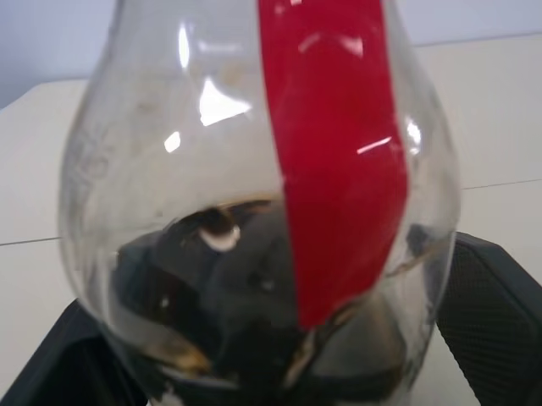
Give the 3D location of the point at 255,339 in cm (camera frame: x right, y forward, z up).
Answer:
(-0.3, 5.9, -2.4)

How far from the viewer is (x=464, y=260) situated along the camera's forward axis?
0.237 ft

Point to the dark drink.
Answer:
(238,337)

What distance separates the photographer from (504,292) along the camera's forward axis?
0.204 feet

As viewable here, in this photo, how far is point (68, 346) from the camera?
0.061 metres

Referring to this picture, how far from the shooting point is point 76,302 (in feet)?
0.244

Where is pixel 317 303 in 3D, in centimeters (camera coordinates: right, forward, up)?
(0.9, 6.9, -2.0)

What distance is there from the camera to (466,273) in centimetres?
7.1

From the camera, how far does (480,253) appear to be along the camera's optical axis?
0.070m

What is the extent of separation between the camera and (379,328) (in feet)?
0.200

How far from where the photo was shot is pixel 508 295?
6.1 cm
